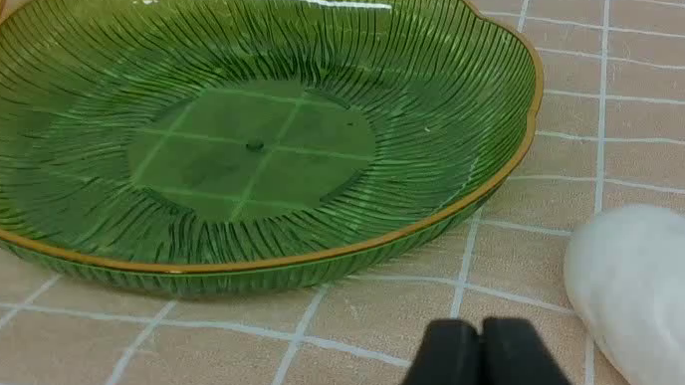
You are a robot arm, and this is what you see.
viewer distance to the green plate near (432, 225)	31 cm
Euclidean distance pixel (48, 164) to pixel (209, 252)	9 cm
